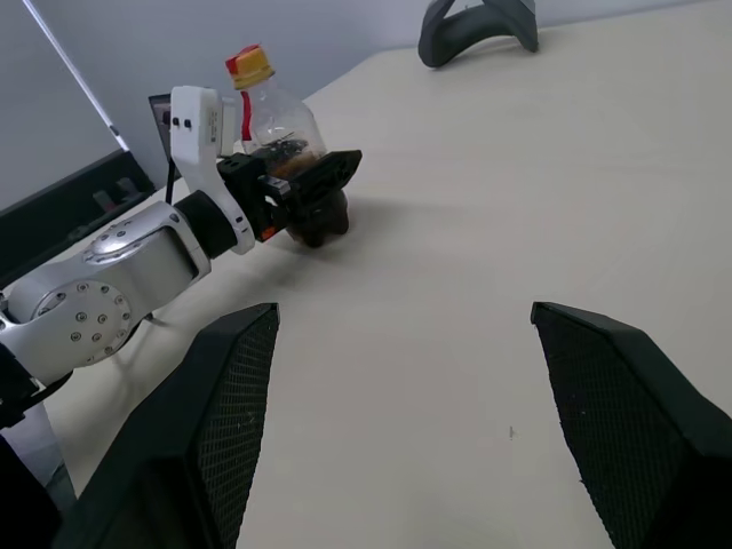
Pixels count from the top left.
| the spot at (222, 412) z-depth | 6.6 cm. |
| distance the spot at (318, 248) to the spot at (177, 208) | 12.5 cm. |
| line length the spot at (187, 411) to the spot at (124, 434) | 0.8 cm. |
